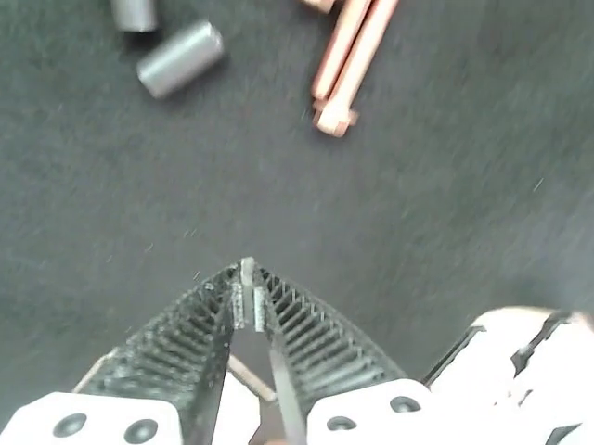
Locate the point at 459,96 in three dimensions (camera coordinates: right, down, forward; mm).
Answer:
(78, -55, 192)

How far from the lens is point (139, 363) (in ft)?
0.288

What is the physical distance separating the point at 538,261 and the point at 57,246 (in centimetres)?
25.7

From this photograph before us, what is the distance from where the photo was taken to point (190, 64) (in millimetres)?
174

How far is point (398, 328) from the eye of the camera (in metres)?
0.247

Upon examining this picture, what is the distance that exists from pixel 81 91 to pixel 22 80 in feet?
0.085

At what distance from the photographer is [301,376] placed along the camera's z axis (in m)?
0.088

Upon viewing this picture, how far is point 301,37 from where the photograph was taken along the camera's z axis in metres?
0.183

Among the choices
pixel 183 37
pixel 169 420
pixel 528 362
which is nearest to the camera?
pixel 169 420

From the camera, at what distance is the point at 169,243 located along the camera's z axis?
22.4cm

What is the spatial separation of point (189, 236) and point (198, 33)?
101 millimetres

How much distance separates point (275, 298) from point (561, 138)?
0.167 meters

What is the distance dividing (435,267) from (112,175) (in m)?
0.175

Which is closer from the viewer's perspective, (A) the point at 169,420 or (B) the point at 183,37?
(A) the point at 169,420

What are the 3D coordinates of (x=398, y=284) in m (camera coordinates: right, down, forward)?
(0.062, 0.037, 0.234)

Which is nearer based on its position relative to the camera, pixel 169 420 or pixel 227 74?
pixel 169 420

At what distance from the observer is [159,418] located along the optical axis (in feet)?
0.239

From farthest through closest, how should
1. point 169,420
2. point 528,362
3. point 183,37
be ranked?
point 528,362 > point 183,37 > point 169,420

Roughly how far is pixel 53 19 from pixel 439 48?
16.6 centimetres

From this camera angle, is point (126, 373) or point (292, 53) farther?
point (292, 53)

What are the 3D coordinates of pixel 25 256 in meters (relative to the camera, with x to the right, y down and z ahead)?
(-0.140, 0.021, 0.226)

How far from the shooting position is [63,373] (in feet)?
0.852

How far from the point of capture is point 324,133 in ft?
0.656
